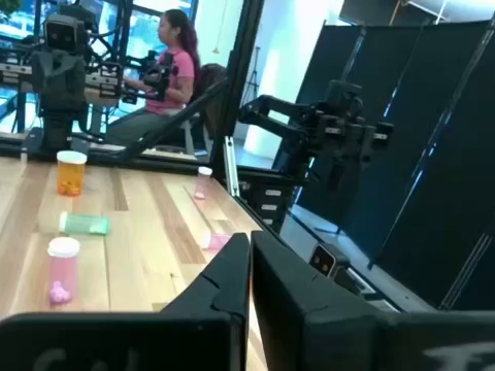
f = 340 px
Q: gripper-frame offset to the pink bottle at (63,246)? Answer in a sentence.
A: It needs 0.156 m to the left, 0.104 m down and 0.180 m forward.
